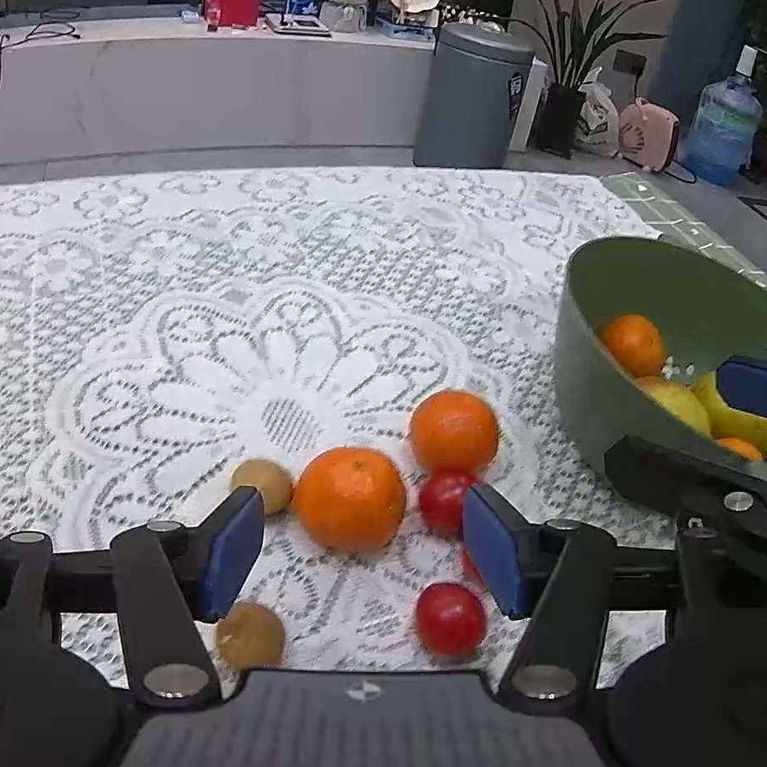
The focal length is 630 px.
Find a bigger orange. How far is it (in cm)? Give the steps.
Pixel: (347, 503)
Endpoints: (295, 488), (404, 510)
Apparent size = sqrt((404 - 295)^2 + (510 - 488)^2) = 111 px
Real size ≈ 4.6 cm
Depth = focal length * real size / apparent size = 630 * 4.6 / 111 = 26.1 cm
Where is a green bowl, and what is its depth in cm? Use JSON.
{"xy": [711, 314], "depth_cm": 37.8}
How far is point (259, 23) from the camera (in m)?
1.489
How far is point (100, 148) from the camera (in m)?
1.415
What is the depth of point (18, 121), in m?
1.274
